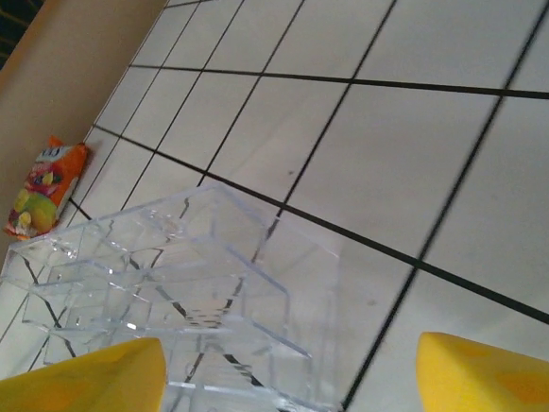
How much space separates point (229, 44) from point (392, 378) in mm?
345

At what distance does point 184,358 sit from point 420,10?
0.927 ft

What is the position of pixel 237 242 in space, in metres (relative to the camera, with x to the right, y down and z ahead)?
(-0.026, 0.026, 0.265)

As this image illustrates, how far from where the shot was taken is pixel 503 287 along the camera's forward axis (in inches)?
6.17

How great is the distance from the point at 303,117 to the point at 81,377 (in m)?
0.235

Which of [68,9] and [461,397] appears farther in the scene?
[68,9]

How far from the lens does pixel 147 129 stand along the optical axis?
1.383 feet

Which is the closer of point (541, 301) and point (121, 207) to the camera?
point (541, 301)

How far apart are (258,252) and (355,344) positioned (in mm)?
91

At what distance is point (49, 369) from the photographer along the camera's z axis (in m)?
0.073

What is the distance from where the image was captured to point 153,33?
536mm

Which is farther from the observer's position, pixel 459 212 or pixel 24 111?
pixel 24 111

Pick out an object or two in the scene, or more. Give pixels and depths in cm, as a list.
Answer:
- packet [45, 187]: 45.6 cm
- rack [180, 299]: 27.7 cm

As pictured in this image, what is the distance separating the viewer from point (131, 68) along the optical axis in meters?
0.533

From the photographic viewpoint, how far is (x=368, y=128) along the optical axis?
235mm

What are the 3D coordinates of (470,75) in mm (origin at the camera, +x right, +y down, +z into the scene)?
(109, -73, 208)

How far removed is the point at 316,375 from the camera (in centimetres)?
19.0

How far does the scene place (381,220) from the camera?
0.204m
